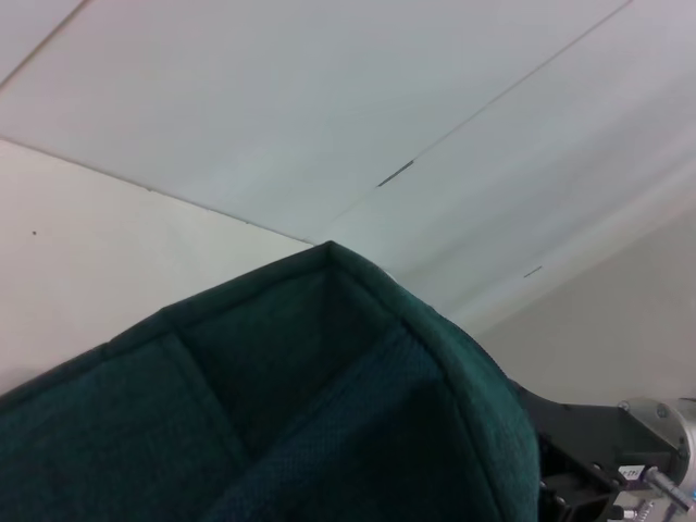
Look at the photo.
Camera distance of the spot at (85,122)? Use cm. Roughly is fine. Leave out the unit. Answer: 40
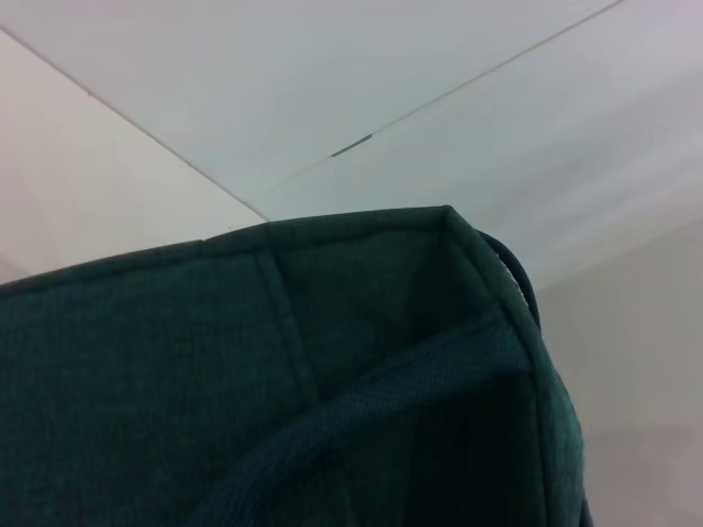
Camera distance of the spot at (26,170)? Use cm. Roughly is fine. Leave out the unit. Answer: 33
